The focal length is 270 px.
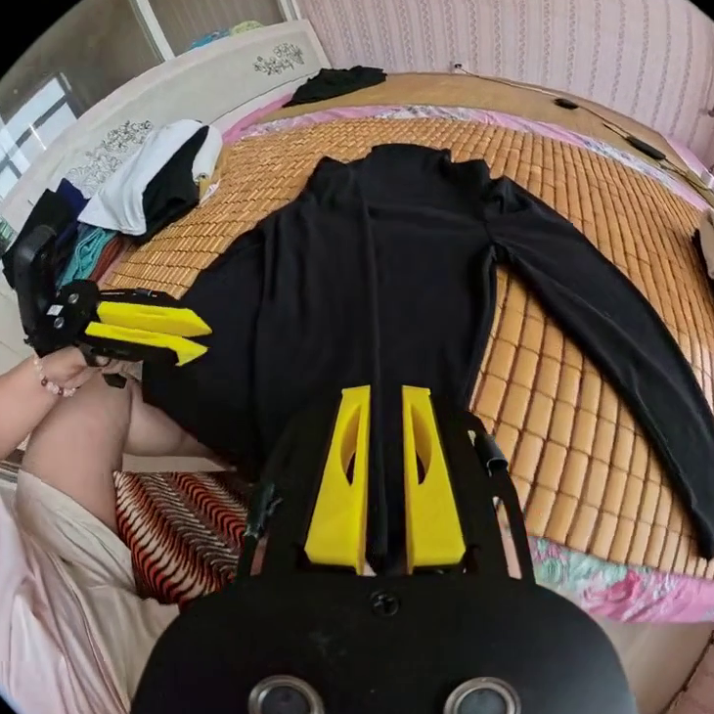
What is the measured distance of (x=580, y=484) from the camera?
191mm

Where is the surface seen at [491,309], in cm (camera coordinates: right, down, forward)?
(16.0, -6.0, 30.1)

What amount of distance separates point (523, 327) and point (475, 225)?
20.4 centimetres

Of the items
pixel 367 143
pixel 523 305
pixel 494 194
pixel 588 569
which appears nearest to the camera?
pixel 588 569

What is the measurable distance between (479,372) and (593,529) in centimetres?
20.9

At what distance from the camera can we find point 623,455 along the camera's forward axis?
187 mm

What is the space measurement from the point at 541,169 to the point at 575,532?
687mm

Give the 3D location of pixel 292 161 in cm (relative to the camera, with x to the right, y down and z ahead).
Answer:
(-19.2, -55.3, 66.7)

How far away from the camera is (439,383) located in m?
0.280

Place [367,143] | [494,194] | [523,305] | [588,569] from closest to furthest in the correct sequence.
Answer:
[588,569] < [523,305] < [494,194] < [367,143]

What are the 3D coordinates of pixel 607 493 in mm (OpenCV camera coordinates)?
(252, 132, 177)

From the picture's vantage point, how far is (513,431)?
0.235m

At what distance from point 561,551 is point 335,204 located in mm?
612

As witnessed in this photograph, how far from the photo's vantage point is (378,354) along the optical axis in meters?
0.311

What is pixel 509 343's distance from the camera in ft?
0.913

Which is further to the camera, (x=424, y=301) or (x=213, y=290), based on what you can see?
(x=213, y=290)

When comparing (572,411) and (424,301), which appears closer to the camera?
(572,411)

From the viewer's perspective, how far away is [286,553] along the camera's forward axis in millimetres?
54

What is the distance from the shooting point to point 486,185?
42.3 cm

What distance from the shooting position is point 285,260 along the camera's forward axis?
422mm

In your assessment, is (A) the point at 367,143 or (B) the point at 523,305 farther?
(A) the point at 367,143

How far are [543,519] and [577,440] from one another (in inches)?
3.52

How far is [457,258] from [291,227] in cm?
29.8
